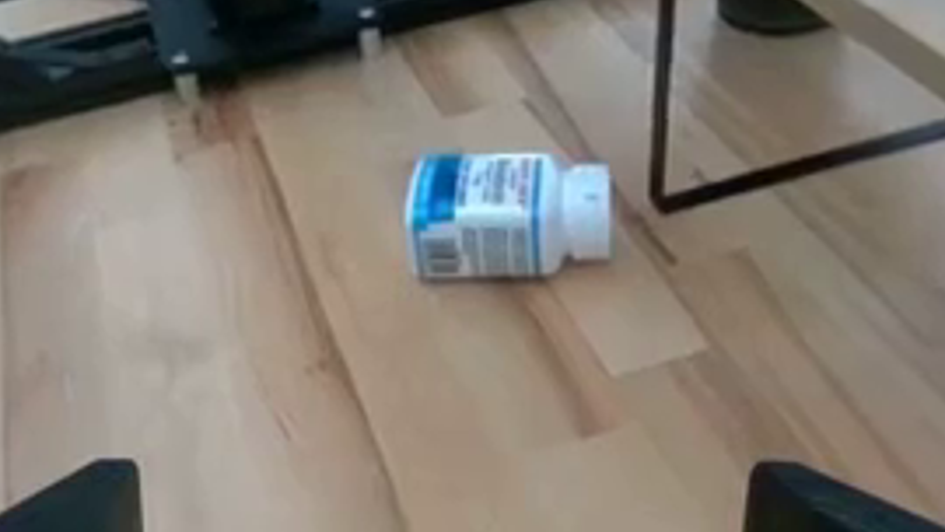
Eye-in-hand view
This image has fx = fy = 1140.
From this photo, how wide is the white bottle at 509,211?
2.0 in
The length of the white bottle at 509,211 is what?
3.3 in
